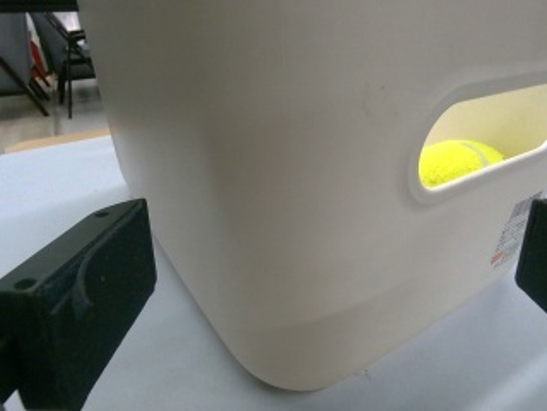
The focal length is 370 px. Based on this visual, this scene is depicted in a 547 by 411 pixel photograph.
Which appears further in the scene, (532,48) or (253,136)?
(532,48)

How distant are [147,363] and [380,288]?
0.384 ft

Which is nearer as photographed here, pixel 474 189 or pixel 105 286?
pixel 105 286

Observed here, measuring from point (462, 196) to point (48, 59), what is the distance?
3.01 m

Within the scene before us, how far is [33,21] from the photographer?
239.3cm

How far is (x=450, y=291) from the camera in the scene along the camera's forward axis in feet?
0.59

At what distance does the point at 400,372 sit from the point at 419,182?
96 mm

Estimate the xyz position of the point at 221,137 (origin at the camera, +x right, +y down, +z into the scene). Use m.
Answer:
(-0.014, -0.018, 0.100)

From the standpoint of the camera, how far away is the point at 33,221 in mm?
285

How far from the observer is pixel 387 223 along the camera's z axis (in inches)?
4.81

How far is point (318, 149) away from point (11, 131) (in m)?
2.55

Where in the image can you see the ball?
(457,160)

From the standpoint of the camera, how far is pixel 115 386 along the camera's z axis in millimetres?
172

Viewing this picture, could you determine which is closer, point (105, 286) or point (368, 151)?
point (105, 286)

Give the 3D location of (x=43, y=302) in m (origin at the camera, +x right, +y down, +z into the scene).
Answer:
(-0.036, 0.015, 0.060)

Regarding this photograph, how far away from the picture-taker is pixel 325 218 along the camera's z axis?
0.355 feet

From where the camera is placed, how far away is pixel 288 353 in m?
0.14

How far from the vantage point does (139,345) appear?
0.19m
